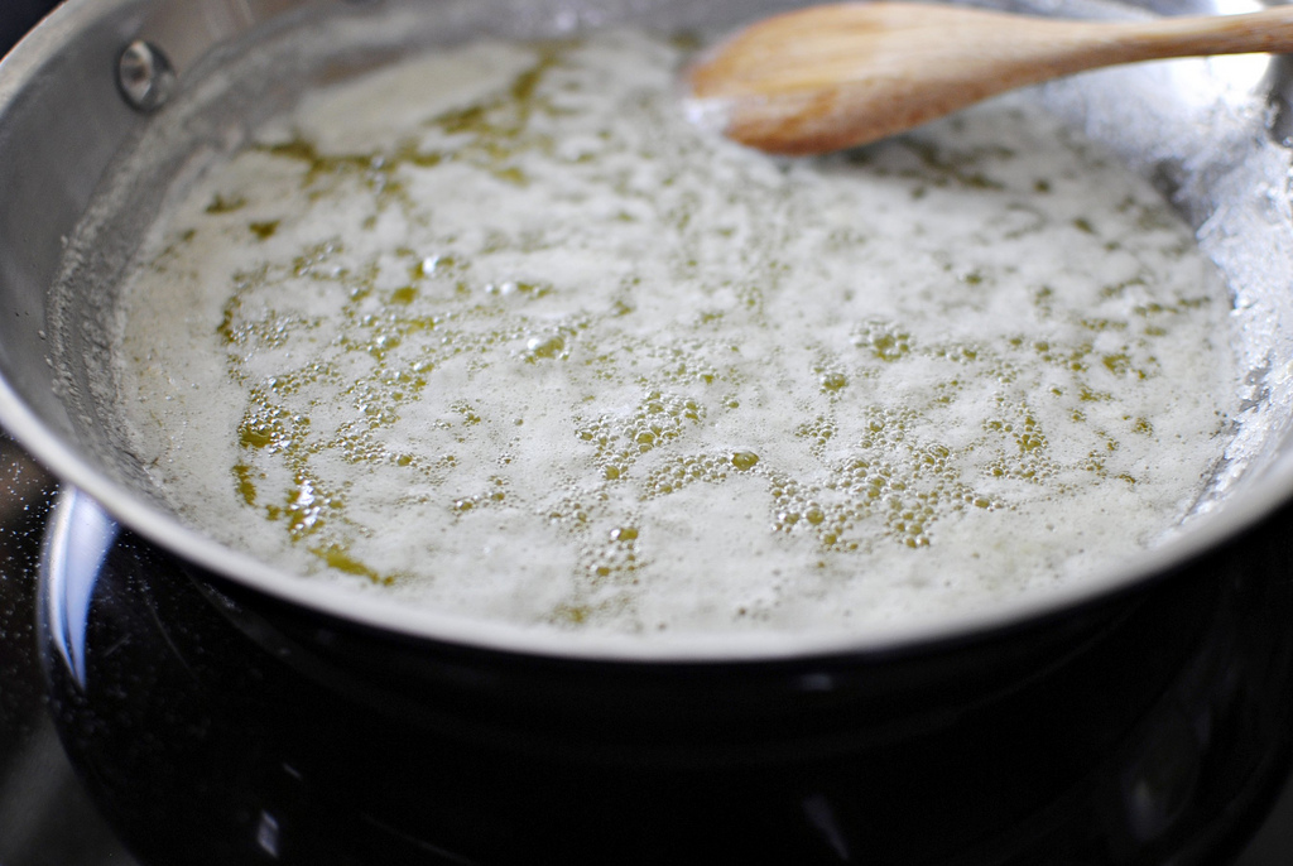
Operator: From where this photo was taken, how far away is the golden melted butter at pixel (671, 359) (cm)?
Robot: 28.4 cm
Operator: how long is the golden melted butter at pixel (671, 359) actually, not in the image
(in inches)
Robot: 8.5 in
